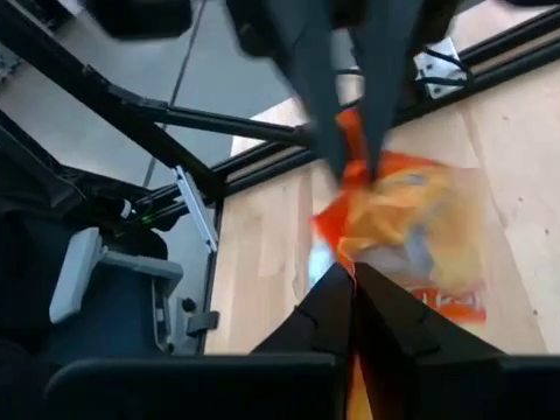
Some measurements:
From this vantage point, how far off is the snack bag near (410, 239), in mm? ~107 millimeters.
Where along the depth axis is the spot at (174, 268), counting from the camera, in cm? ~128.1 centimeters.
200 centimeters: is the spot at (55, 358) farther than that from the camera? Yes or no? No.
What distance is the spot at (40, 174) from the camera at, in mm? ~747 millimeters.
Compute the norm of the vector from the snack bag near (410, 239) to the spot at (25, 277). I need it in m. ~1.342 meters.
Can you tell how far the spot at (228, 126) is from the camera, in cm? ~56.3 centimeters.
